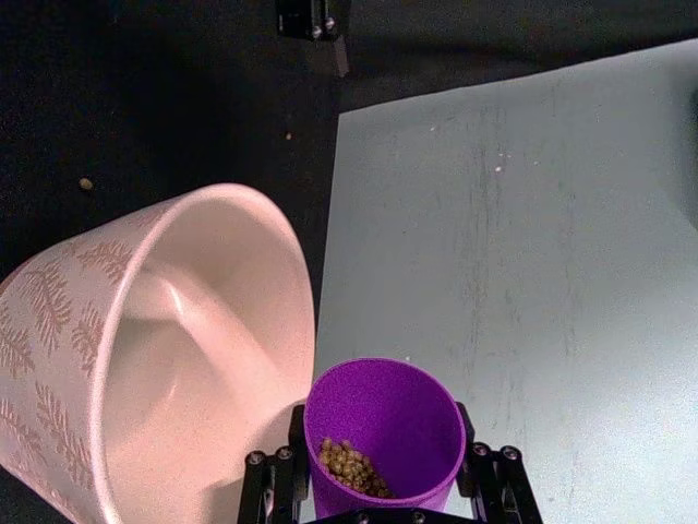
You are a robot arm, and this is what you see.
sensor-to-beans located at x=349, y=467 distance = 0.161 meters.
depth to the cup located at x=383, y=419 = 0.164 meters.
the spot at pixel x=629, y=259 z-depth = 0.640 meters.
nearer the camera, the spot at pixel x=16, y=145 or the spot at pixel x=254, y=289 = The spot at pixel x=16, y=145.
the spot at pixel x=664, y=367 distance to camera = 0.593 meters.
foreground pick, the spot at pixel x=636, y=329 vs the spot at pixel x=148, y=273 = The spot at pixel x=148, y=273.
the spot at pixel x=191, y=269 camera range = 0.208 meters.
